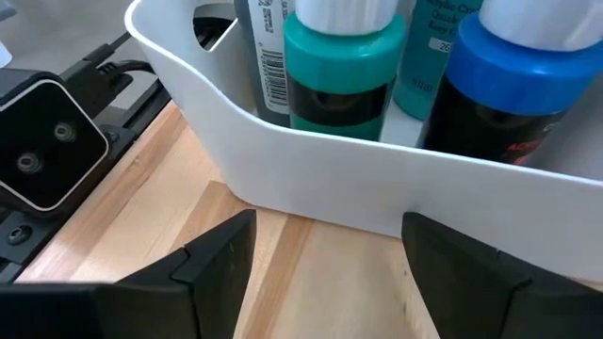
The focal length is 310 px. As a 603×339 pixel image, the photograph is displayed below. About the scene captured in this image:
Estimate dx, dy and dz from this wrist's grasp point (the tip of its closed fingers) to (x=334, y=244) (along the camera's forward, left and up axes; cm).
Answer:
(2.0, -0.3, -1.2)

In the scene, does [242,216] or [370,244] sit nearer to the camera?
[242,216]

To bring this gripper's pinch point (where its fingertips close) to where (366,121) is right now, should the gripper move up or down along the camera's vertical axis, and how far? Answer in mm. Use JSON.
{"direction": "up", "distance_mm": 34}

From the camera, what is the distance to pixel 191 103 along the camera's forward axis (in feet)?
0.304

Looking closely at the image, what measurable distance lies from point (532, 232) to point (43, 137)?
0.182 meters

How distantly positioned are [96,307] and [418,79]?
0.500 feet

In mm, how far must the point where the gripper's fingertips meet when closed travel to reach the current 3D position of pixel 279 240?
32

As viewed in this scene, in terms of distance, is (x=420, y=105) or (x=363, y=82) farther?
(x=420, y=105)

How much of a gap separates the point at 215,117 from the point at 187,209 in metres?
0.067

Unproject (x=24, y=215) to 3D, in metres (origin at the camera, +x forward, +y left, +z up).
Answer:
(0.136, 0.123, -0.019)

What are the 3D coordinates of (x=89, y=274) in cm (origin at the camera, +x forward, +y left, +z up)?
(12.5, 8.7, -4.2)

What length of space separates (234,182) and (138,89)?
0.115m

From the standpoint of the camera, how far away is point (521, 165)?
0.308 ft

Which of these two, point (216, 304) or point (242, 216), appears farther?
point (242, 216)

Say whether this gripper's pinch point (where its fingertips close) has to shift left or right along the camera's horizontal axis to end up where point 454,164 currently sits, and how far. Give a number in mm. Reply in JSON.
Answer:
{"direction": "right", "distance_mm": 29}

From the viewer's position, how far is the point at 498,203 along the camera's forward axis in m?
0.089

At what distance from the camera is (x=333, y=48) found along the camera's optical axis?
0.251 ft

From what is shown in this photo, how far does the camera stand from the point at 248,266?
0.096m

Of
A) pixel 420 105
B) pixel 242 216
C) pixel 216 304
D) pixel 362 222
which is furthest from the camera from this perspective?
pixel 420 105

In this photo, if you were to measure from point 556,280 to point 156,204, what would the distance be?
0.146m

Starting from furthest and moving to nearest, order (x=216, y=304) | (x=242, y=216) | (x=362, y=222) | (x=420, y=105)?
(x=420, y=105), (x=362, y=222), (x=242, y=216), (x=216, y=304)

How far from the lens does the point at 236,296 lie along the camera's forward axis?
86 mm

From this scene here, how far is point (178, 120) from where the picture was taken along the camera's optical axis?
180 mm

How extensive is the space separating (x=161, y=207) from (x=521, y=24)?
14.5cm

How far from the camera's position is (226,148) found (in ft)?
0.338

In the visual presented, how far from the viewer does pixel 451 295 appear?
0.078m

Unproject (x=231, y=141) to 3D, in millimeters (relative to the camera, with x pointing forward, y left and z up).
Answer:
(98, 22, 10)
